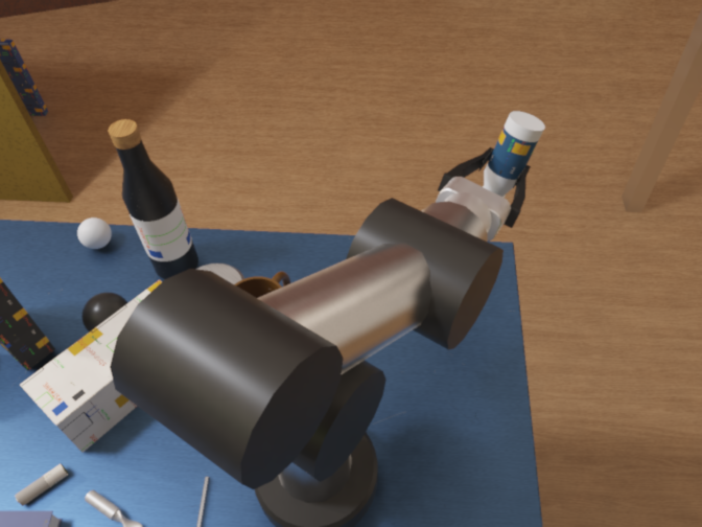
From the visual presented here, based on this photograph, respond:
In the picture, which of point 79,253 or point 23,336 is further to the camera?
point 79,253

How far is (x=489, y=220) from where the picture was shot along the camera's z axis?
0.608 m

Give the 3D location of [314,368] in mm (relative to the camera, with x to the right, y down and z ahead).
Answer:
(-21, 62, 365)

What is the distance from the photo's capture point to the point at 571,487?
147.8 centimetres

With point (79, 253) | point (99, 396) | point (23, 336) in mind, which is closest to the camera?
point (99, 396)

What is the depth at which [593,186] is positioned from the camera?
2129 mm

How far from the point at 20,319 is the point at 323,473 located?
43.2cm

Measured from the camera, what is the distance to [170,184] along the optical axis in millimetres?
744

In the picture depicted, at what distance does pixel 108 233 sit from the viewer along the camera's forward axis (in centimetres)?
85.7

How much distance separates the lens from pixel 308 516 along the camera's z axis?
0.597 meters

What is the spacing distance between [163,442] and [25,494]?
141 mm

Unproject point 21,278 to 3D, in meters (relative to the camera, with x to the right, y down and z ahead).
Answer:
(-0.446, 0.020, 0.844)

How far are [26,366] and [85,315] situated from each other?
94 mm

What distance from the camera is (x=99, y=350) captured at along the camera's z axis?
68.2 cm

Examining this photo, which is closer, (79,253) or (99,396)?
(99,396)

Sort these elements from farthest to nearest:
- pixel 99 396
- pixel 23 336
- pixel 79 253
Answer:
pixel 79 253 → pixel 23 336 → pixel 99 396

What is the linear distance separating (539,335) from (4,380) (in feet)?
4.569

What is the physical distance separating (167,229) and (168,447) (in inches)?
10.15

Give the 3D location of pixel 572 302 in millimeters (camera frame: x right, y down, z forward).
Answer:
(665, 117, 1822)

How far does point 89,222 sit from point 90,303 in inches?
6.02

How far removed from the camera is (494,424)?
68.6cm

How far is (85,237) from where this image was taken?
843mm
